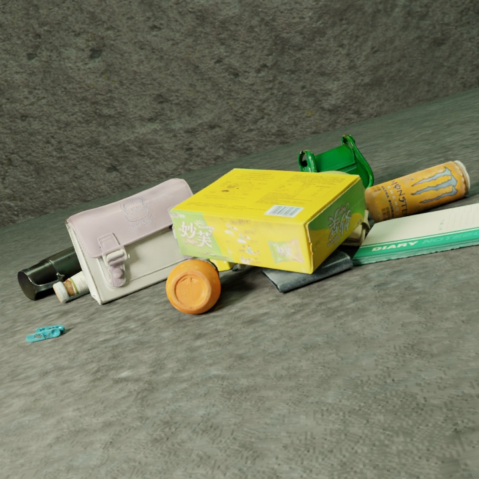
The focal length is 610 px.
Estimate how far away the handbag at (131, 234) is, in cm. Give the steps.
Opposite edges: (61, 302), (188, 184)
Real size ≈ 27.7 cm
Apparent size = √((188 - 61)² + (302 - 184)²) = 173 px
Depth = focal length × real size / apparent size = 610 × 27.7 / 173 = 97.7 cm
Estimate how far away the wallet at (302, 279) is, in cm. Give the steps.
Opposite edges: (271, 281), (352, 261)
Real size ≈ 10.8 cm
Apparent size = √((352 - 271)² + (281 - 261)²) = 83 px
Depth = focal length × real size / apparent size = 610 × 10.8 / 83 = 79.4 cm
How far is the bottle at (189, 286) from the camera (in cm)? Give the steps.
Opposite edges: (165, 287), (221, 287)
Real size ≈ 7.2 cm
Apparent size = 221 - 165 = 56 px
Depth = focal length × real size / apparent size = 610 × 7.2 / 56 = 78.4 cm
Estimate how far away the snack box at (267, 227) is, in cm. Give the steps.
Opposite edges: (169, 213), (363, 220)
Real size ≈ 25.5 cm
Apparent size = √((363 - 169)² + (220 - 213)²) = 194 px
Depth = focal length × real size / apparent size = 610 × 25.5 / 194 = 80.2 cm
